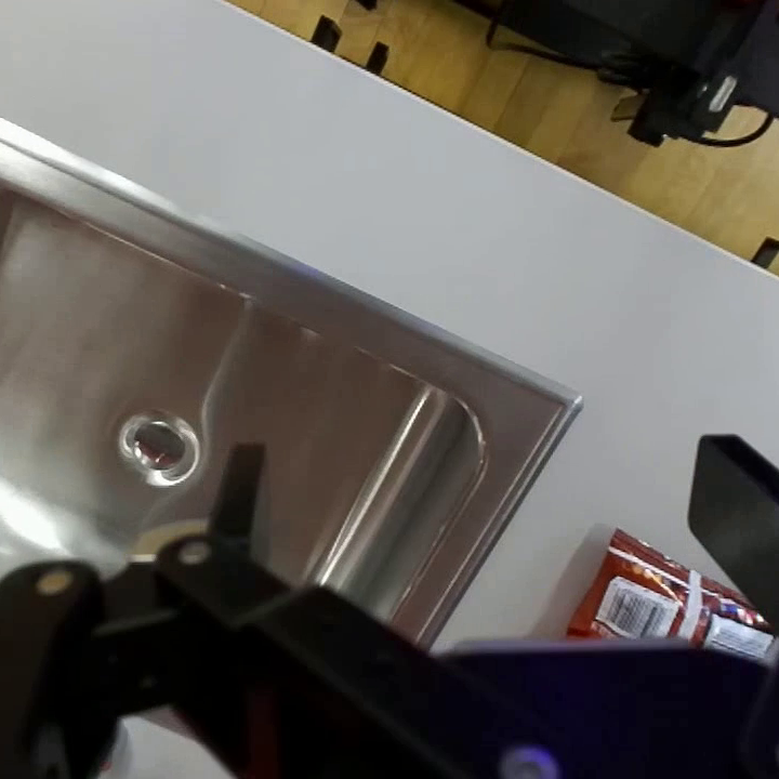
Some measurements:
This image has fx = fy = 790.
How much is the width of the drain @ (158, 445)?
Approx. 6.6 cm.
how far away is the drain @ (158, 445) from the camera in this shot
Approx. 65.0 cm.
